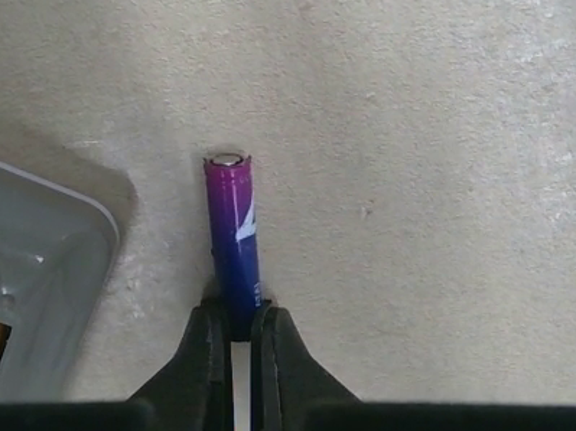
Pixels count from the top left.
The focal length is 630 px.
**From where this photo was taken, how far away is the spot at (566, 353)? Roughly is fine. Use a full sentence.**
The camera depth at the spot at (566, 353) is 16 centimetres.

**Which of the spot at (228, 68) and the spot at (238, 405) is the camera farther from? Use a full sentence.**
Of the two, the spot at (228, 68) and the spot at (238, 405), the farther is the spot at (228, 68).

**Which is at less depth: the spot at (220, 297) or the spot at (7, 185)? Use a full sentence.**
In the comparison between the spot at (220, 297) and the spot at (7, 185), the closer to the camera is the spot at (7, 185).

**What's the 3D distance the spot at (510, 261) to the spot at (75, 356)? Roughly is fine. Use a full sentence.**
The Euclidean distance from the spot at (510, 261) to the spot at (75, 356) measures 10 centimetres.

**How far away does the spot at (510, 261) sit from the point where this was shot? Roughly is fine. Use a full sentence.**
The spot at (510, 261) is at a depth of 15 centimetres.

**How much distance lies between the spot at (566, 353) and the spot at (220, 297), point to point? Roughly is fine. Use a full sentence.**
The 3D distance between the spot at (566, 353) and the spot at (220, 297) comes to 9 centimetres.

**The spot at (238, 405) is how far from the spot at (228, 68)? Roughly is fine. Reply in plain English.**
Straight-line distance, the spot at (228, 68) to the spot at (238, 405): 8 centimetres.

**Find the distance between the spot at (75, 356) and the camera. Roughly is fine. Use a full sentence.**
The spot at (75, 356) appears at a camera distance of 14 centimetres.

